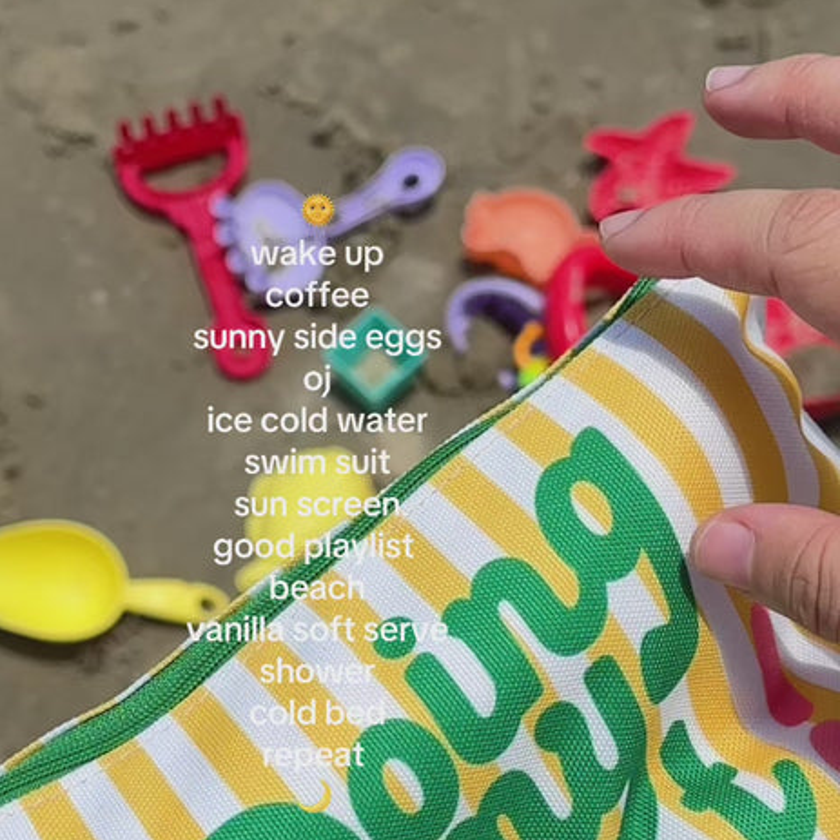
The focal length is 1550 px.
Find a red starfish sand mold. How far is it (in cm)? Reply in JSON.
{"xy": [648, 166], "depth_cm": 110.7}
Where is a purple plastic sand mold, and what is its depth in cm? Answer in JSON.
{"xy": [293, 229], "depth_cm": 109.0}
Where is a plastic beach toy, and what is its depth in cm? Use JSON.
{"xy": [198, 213], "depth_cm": 109.0}
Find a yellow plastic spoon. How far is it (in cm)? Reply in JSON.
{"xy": [68, 586], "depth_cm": 102.8}
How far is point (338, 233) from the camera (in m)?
1.09
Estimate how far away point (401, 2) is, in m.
1.16
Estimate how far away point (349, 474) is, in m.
1.03
